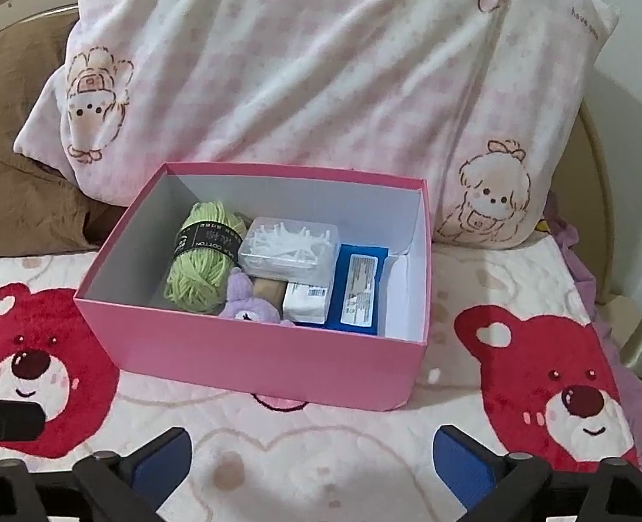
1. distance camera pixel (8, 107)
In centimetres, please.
It's roughly 44.2 cm from the lens.
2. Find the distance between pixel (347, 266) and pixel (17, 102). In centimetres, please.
The distance is about 47.3 cm.
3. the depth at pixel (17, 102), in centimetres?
I'd estimate 44.1 cm.
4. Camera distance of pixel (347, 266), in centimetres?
Roughly 46.5 cm from the viewpoint.
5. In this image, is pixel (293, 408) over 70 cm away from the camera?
No.
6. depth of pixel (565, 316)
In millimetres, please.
That's 437 mm.
